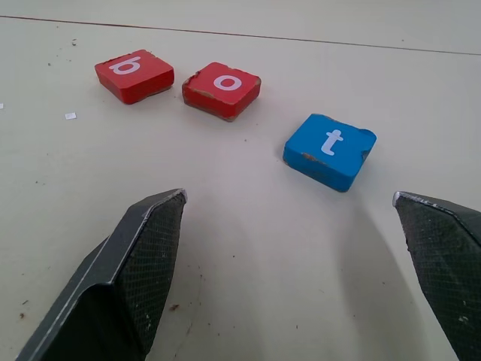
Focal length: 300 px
Is the blue block at (328, 150) too wide to fit between gripper fingers opened all the way to 0.62 inches?
[1] Yes [2] No
1
Moving the blue block at (328, 150) toward the red block at (136, 75): is that a move to the left or to the right in this view?
[1] left [2] right
1
Tell me whether the red block at (136, 75) needs to go down or up in the image to reach the blue block at (328, 150).
[1] down [2] up
1
Given a maximum jaw aperture of 3 inches, is the red block at (136, 75) too wide to be grasped between the jaws?
[1] No [2] Yes
1
